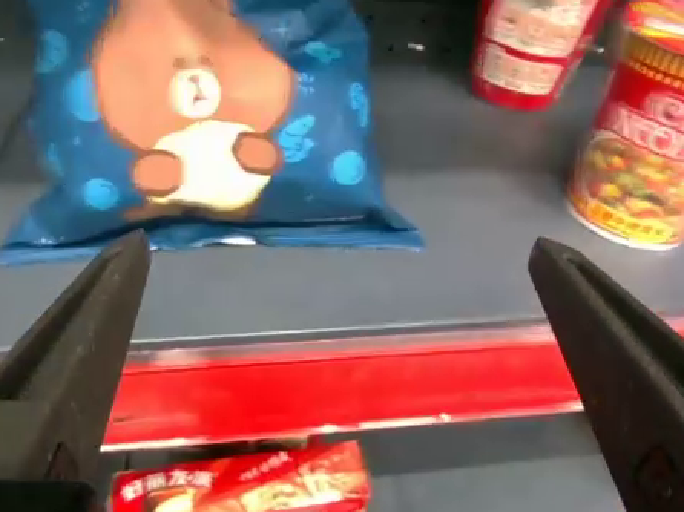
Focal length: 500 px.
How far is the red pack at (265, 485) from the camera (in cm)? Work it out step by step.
Actual size ≈ 25.3 cm
Opposite edges: (112, 485), (368, 485)
Apparent size = 368 - 112 = 256 px
Depth = focal length · actual size / apparent size = 500 · 25.3 / 256 = 49.4 cm
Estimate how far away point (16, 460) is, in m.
0.065
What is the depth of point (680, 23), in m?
0.235
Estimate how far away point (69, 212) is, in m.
0.247
